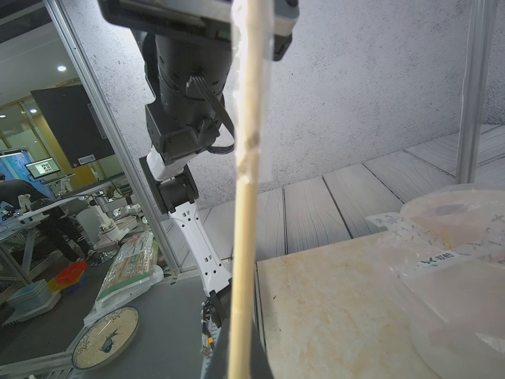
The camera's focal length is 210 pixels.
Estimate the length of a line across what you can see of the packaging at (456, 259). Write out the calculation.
Real span ≈ 23.0 cm
Endpoints: (456, 186), (456, 345)
Apparent span = 345 − 186 = 159 px
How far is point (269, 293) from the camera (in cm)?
58.9
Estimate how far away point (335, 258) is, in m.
0.633
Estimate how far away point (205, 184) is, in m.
0.694
